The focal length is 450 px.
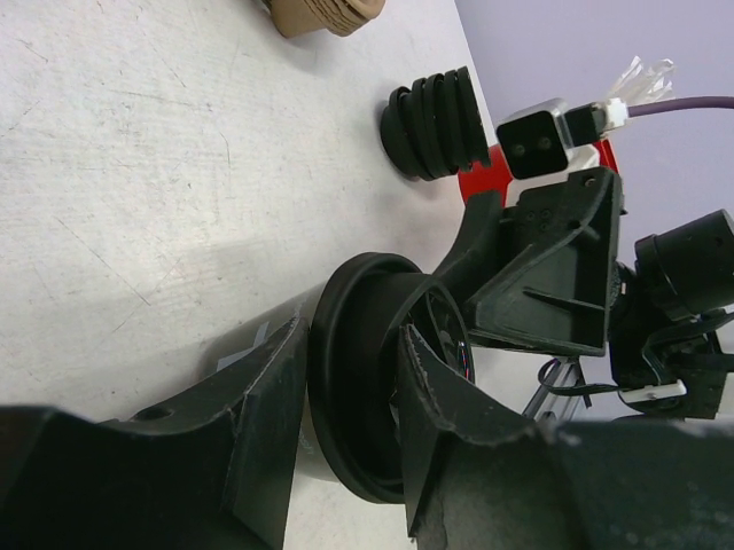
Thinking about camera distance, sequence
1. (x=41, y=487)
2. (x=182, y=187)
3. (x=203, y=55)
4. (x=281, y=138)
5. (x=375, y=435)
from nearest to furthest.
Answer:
(x=41, y=487)
(x=375, y=435)
(x=182, y=187)
(x=203, y=55)
(x=281, y=138)

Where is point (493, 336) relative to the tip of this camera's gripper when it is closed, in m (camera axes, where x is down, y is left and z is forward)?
(0.008, -0.062, 0.051)

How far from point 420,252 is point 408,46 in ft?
0.871

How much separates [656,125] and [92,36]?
0.715m

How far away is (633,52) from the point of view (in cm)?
65.1

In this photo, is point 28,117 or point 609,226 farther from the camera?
point 609,226

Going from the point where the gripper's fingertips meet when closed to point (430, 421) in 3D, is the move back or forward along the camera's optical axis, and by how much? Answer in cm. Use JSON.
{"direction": "back", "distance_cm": 7.5}

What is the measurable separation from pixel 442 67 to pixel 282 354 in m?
0.581

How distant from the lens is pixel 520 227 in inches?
10.99

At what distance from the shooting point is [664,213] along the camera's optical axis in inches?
25.89

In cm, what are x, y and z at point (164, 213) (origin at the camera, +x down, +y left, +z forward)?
(-3.1, 9.5, 21.3)

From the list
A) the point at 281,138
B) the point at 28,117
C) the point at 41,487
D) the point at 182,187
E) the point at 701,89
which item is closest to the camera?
the point at 41,487

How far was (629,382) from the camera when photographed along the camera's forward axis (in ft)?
1.035

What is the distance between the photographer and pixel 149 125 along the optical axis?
217 mm

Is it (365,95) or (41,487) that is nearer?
(41,487)

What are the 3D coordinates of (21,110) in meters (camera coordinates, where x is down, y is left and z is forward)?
(-0.066, 0.133, 0.173)

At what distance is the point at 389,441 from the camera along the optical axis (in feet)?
0.463

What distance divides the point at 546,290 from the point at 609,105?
0.449ft

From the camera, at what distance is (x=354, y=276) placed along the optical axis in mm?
157

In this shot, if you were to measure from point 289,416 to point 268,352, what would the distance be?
0.056 feet

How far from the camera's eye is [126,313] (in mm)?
188

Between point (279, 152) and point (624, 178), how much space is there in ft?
1.969

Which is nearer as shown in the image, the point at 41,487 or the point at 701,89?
the point at 41,487

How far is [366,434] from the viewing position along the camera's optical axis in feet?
0.462

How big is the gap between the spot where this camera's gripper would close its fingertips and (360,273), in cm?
2.3

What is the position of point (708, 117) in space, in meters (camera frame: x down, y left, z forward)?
(-0.224, -0.473, 0.614)

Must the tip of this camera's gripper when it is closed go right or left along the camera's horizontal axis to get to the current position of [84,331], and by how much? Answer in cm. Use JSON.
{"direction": "left", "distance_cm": 10.3}
